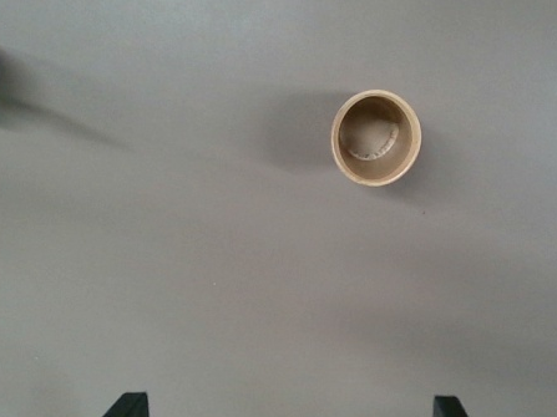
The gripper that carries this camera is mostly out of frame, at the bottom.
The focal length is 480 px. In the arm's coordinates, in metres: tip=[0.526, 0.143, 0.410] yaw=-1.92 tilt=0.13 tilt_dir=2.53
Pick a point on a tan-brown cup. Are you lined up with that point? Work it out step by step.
Tan-brown cup: pixel (376, 132)
Spot straight below the gripper: (327, 198)
Error right in the picture ~ 0.056 m
Error up in the picture ~ 0.076 m
Picture right, in the arm's axes = (cos(yaw), sin(yaw)) = (cos(-1.92), sin(-1.92)) = (-0.342, -0.940)
Picture up, in the arm's axes = (-sin(yaw), cos(yaw)) = (0.940, -0.342)
Move = error right * picture right + error up * picture up = 0.056 * (-0.342, -0.940) + 0.076 * (0.940, -0.342) = (0.052, -0.079) m
Target = tip + move = (0.526, 0.143) + (0.052, -0.079) = (0.578, 0.064) m
Length of the move = sqrt(0.052**2 + (-0.079)**2) = 0.095 m
Lined up (within 0.02 m)? 0.095 >= 0.02, so no
